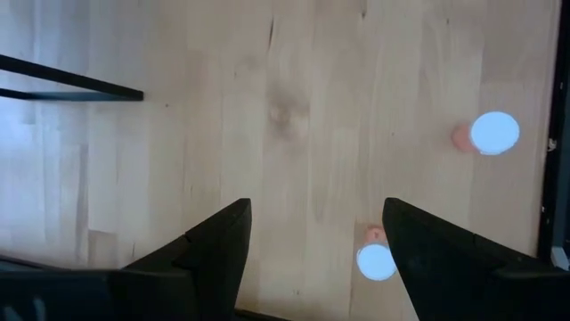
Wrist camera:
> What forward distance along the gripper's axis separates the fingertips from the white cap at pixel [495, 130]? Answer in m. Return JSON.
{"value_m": 0.079}
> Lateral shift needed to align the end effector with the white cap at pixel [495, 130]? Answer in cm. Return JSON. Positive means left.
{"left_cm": -12.0}
